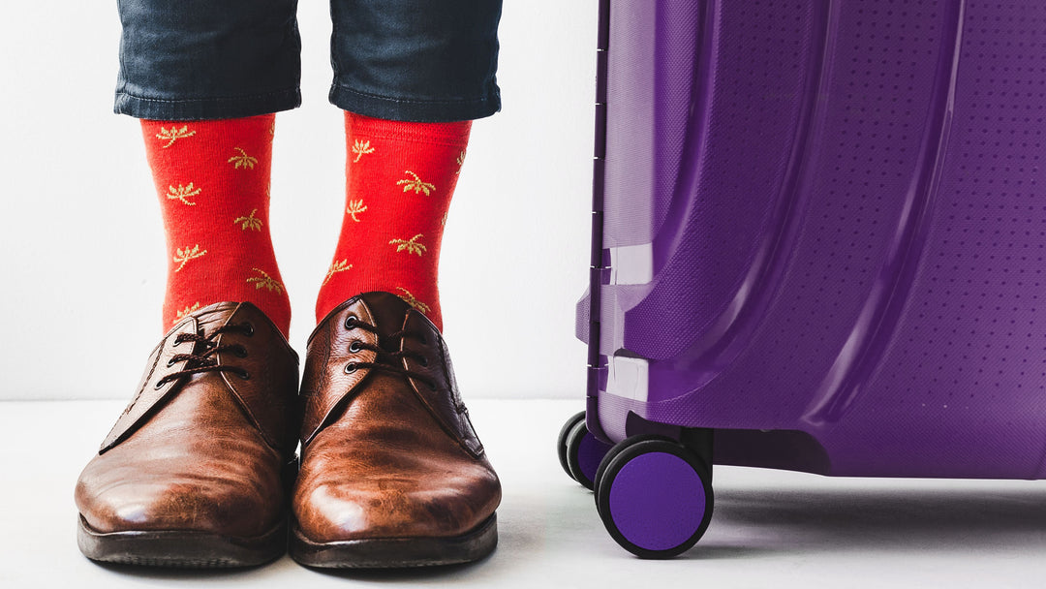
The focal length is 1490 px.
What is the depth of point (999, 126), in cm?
81.3
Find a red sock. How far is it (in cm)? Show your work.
Pixel: (217, 214)
Opposite edges: (201, 120), (231, 300)
Size in pixels = sqrt((231 - 201)^2 + (300 - 120)^2) = 182 px
Real size ≈ 11.2 cm
Depth = focal length * real size / size in pixels = 1490 * 11.2 / 182 = 91.7 cm
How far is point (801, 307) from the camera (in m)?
0.811
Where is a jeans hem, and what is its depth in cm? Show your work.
Pixel: (205, 107)
Opposite edges: (113, 108), (299, 103)
Size in pixels = sqrt((299 - 113)^2 + (108 - 103)^2) = 186 px
Real size ≈ 11.2 cm
Depth = focal length * real size / size in pixels = 1490 * 11.2 / 186 = 89.7 cm
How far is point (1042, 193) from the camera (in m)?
0.817
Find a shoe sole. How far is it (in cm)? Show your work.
Pixel: (181, 547)
Opposite edges: (76, 543), (286, 549)
Size in pixels = sqrt((286 - 76)^2 + (549 - 543)^2) = 210 px
Real size ≈ 10.6 cm
Depth = focal length * real size / size in pixels = 1490 * 10.6 / 210 = 75.2 cm
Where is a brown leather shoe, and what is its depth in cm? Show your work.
Pixel: (387, 448)
Opposite edges: (364, 295), (406, 565)
Size in pixels = sqrt((406 - 364)^2 + (565 - 295)^2) = 273 px
Real size ≈ 15.1 cm
Depth = focal length * real size / size in pixels = 1490 * 15.1 / 273 = 82.4 cm
